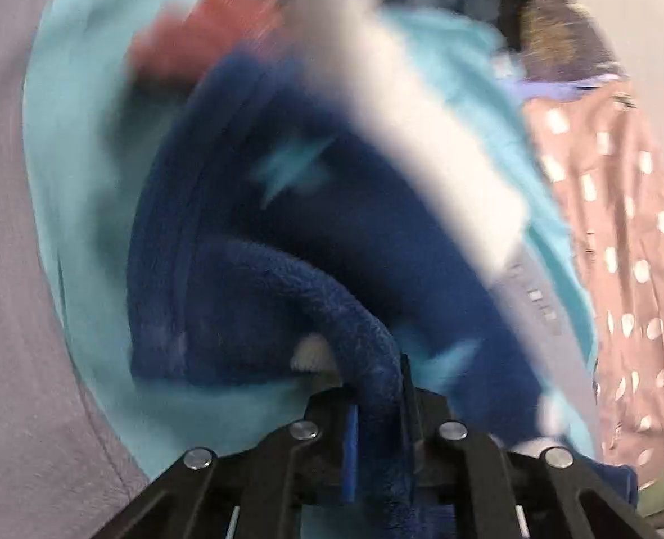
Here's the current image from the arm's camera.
(1) Where in the image do you see the pink dotted sheet, and how far from the camera (in cm)? It may not be in the frame, in which case answer "null".
Solution: (640, 268), 69 cm
(2) Pixel (356, 376) — depth? No need to be exact.
Solution: 9 cm from the camera.
